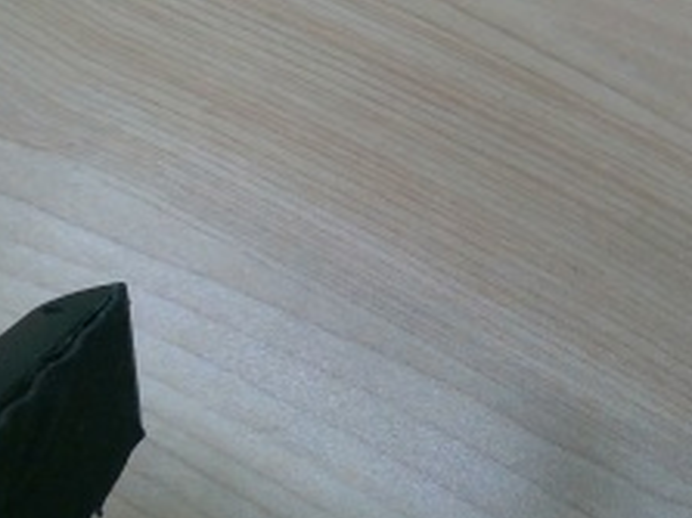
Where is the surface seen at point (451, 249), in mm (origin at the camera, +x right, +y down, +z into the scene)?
(23, -2, 146)

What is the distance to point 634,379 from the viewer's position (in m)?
0.133

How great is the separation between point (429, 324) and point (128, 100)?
9.0cm

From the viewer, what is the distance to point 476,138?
6.17 inches

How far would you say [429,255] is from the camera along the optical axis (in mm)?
145

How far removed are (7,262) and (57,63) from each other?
0.176 feet

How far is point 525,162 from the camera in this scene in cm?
15.4

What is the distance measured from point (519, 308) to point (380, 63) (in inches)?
2.75

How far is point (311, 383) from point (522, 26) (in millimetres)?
104

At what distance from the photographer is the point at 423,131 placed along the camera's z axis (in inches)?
6.22

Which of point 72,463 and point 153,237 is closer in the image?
point 72,463

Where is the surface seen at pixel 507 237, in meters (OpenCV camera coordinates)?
(0.035, -0.005, 0.146)

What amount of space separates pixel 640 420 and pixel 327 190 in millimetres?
81

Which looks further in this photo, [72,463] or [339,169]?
[339,169]

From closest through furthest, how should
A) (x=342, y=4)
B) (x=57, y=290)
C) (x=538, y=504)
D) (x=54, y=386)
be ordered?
1. (x=54, y=386)
2. (x=538, y=504)
3. (x=57, y=290)
4. (x=342, y=4)

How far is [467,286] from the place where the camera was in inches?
5.59

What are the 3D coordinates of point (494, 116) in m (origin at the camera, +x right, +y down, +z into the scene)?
(0.035, -0.034, 0.159)

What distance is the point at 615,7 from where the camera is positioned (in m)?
0.171

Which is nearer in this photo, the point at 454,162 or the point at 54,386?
the point at 54,386

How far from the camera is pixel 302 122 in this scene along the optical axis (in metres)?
0.160

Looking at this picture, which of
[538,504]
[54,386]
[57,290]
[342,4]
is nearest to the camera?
[54,386]

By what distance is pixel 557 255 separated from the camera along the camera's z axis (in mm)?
144

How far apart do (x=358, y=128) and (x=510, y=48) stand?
45 millimetres
